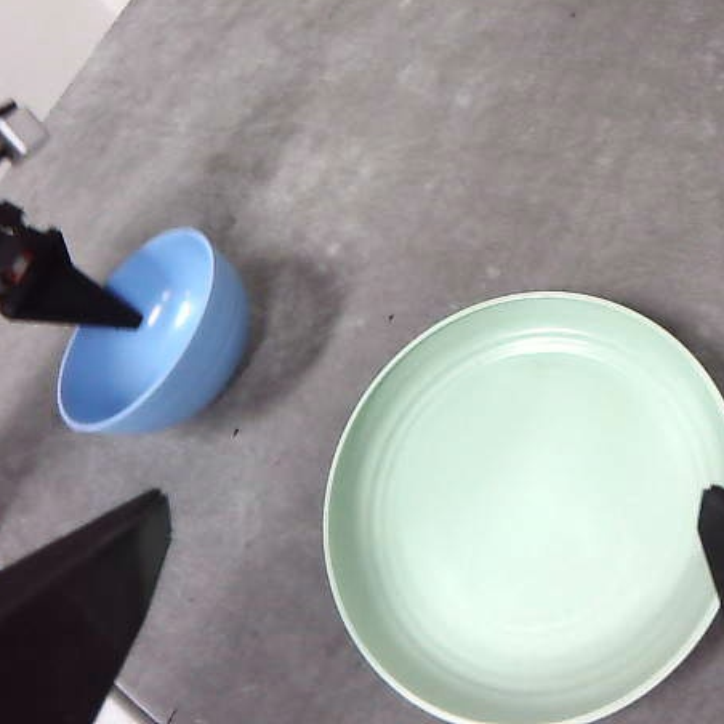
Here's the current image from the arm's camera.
In a selfie-style mirrored version of this photo, is the green plate at x=526, y=460 on the left side?
yes

Is the blue bowl at x=127, y=380 farther from the right or left edge of the photo?
right

